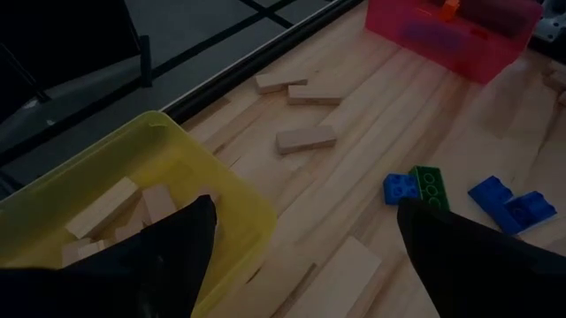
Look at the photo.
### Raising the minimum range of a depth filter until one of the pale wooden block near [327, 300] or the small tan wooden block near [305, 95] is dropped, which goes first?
the pale wooden block

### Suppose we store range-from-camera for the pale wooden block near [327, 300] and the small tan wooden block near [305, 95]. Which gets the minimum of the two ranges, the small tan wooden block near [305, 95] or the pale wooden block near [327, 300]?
the pale wooden block

